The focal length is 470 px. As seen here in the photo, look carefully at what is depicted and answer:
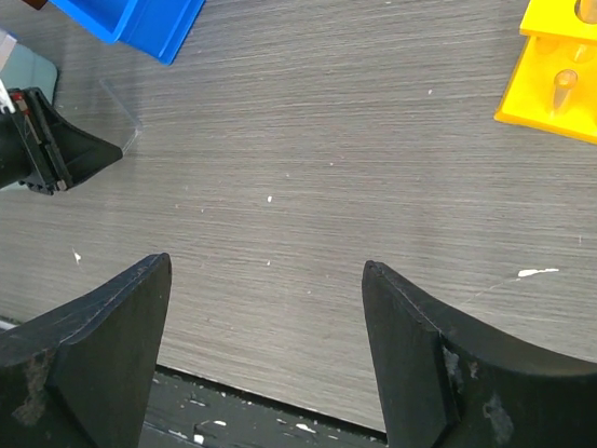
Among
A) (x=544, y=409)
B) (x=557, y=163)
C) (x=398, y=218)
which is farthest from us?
(x=398, y=218)

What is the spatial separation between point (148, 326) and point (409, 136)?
0.326 metres

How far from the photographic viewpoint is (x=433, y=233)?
0.391 m

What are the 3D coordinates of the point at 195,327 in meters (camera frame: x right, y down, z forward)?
(-0.109, 0.109, 0.488)

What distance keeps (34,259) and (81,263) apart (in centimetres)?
9.2

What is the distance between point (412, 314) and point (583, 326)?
31.4cm

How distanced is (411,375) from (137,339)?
0.211ft

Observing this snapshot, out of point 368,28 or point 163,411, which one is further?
point 163,411

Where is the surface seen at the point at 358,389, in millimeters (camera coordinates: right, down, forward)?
(52, 144, 414)

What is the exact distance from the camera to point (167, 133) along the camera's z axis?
1.675 feet

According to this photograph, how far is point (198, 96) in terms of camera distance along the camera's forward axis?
49.5cm

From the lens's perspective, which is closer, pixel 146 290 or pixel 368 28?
pixel 146 290

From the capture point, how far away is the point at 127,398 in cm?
10.6

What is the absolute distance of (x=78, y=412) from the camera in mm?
78

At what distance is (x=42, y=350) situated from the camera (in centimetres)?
7.0

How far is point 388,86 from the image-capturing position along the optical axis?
0.410 m

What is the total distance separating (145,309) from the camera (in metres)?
0.118
